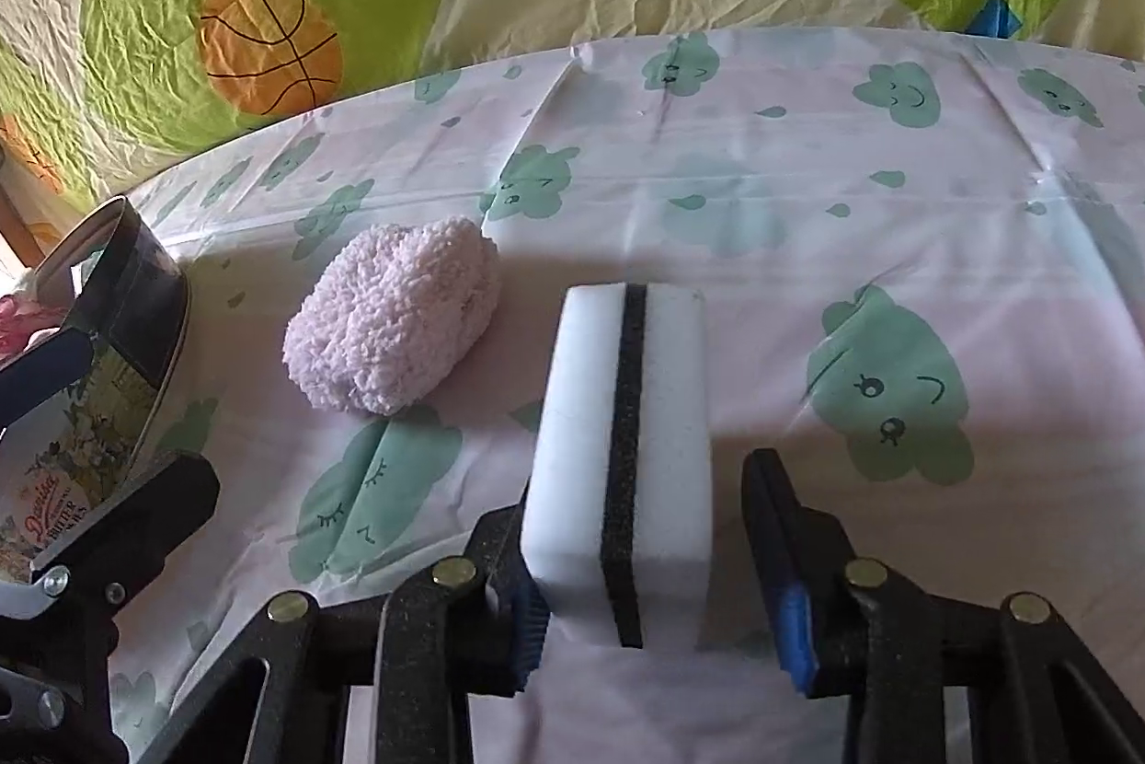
The width across the white sponge block near x=619, y=509 works out to 1.1 inches.
Seen from the camera, of the cloud-print sheet near x=1033, y=313 and the white sponge block near x=619, y=509 the further one is the cloud-print sheet.
In this image, the depth of the fluffy pink puff is roughly 5.7 inches.
